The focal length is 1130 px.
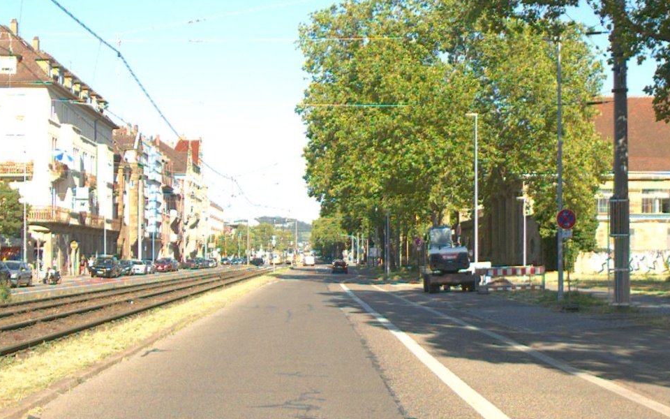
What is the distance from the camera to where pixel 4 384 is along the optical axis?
41.9 feet

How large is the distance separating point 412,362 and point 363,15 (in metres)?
52.8

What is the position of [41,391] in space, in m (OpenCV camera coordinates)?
(-3.12, 1.85, 11.91)

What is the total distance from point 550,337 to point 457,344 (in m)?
2.51

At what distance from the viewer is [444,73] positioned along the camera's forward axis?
65.5 m

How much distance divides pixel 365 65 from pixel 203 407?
54.9 metres

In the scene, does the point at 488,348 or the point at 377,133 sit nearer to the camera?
the point at 488,348

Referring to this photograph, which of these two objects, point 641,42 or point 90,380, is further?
point 641,42

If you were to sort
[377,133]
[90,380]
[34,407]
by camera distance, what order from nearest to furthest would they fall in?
1. [34,407]
2. [90,380]
3. [377,133]

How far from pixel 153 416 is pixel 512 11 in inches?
778

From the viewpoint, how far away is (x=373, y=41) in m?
68.9

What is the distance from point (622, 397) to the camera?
519 inches

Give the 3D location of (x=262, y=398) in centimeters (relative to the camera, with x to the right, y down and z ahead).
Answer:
(-79, 196, 1220)

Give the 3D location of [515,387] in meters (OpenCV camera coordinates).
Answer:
(2.22, 2.09, 13.83)

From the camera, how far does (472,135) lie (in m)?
62.3

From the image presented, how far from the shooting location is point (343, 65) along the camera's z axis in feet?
222

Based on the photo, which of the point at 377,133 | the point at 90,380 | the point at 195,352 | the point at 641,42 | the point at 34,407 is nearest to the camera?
the point at 34,407

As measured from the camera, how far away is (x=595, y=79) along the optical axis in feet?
233

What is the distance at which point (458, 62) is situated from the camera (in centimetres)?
6280

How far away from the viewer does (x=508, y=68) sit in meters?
62.9

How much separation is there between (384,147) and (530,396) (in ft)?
166

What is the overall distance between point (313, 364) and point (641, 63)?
1655 cm

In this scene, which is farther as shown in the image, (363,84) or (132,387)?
(363,84)
